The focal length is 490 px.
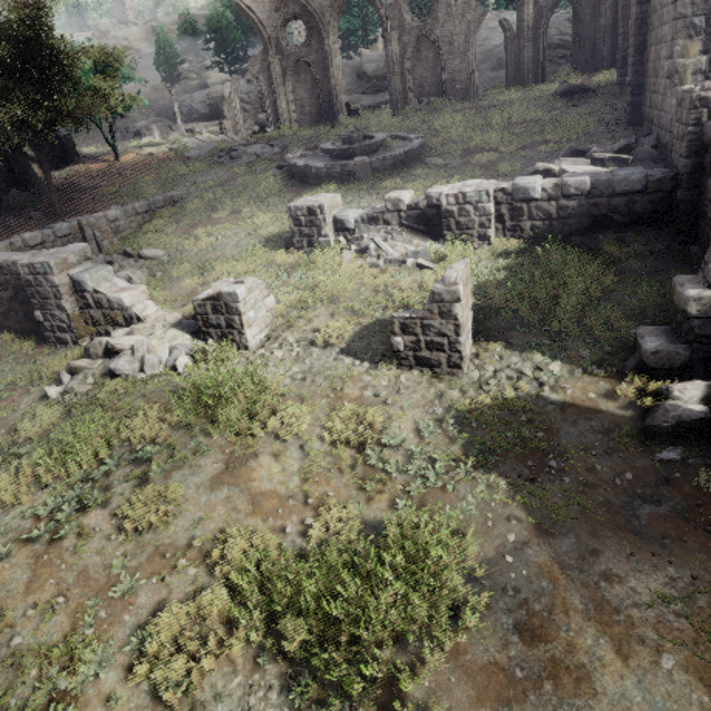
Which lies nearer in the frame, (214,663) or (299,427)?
(214,663)

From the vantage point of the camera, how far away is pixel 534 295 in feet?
35.7

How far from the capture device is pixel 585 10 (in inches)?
1024

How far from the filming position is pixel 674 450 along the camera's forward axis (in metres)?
7.52

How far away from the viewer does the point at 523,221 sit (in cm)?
1276

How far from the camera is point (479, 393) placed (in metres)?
9.08

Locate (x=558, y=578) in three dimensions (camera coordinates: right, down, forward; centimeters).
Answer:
(240, 260, 638)

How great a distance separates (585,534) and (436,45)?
30314mm

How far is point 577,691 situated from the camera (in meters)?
5.45

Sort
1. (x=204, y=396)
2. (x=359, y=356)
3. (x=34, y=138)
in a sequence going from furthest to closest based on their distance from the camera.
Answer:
(x=34, y=138) > (x=359, y=356) > (x=204, y=396)

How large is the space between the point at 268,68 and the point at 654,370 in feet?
104

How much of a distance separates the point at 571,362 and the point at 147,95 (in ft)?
249

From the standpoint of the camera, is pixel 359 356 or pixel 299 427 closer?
pixel 299 427

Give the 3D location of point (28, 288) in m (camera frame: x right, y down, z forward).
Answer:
(-8.68, -1.81, 12.55)

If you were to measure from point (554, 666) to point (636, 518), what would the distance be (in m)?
2.26

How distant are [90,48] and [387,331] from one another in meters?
21.1

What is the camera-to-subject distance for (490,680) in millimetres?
5626

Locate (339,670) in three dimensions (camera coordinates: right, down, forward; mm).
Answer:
(-186, 3181, 5486)

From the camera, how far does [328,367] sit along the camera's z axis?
1012 centimetres

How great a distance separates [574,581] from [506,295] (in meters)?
6.17

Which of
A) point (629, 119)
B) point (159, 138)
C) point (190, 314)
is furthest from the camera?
point (159, 138)

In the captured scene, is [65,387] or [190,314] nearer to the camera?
[65,387]
